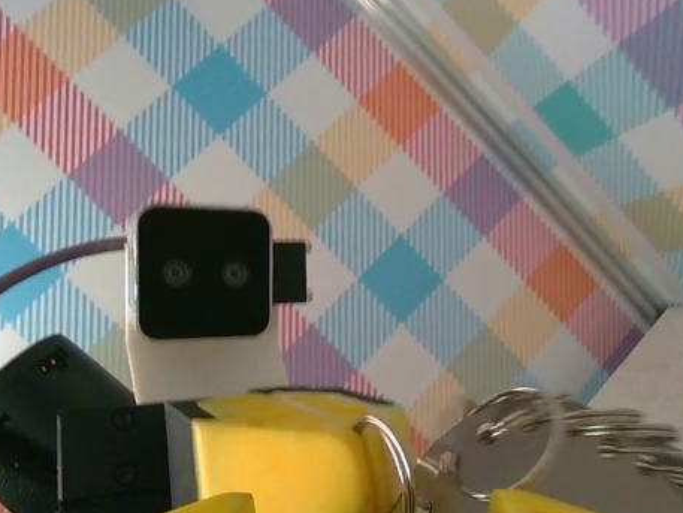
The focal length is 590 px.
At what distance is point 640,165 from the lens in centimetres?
69.4

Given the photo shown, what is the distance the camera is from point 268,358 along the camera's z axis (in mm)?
194

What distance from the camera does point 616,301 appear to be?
86.7 cm

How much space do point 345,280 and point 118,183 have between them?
317 mm

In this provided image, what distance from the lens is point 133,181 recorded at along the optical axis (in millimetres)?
766

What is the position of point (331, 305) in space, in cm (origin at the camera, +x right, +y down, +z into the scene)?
(-1.4, 6.7, 78.9)

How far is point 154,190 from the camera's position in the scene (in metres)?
0.769

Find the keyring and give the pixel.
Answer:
[390,486]

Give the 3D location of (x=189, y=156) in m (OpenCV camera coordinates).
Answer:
(-0.198, -0.129, 0.782)

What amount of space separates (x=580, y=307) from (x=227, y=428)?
833 mm

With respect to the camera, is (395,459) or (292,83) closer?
(395,459)

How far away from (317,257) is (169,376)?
2.018 ft

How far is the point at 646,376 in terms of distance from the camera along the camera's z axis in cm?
72.0

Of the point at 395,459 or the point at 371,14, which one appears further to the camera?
the point at 371,14

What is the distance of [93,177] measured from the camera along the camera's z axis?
0.758 meters

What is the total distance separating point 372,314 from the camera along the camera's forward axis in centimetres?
79.7

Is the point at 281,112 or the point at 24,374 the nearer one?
the point at 24,374

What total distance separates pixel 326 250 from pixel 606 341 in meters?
0.441
